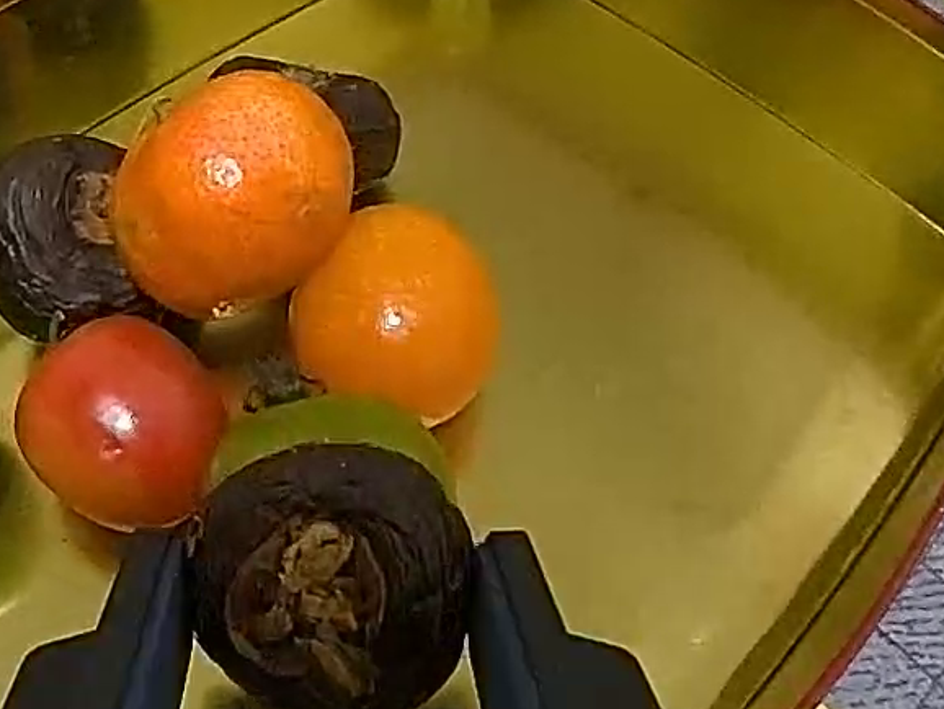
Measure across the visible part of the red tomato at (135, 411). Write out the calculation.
True span ≈ 3.0 cm
Edge pixels: (58, 498), (189, 353)
Apparent span = √((189 − 58)² + (498 − 353)²) = 195 px
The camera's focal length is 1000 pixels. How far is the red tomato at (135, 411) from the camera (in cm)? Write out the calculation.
Distance = focal length × true span / apparent span = 1000 × 3.0 / 195 = 15.4 cm
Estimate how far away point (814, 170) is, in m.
0.208
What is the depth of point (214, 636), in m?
0.110
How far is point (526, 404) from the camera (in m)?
0.176
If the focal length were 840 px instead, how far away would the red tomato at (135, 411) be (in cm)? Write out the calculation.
Distance = focal length × true span / apparent span = 840 × 3.0 / 195 = 12.9 cm
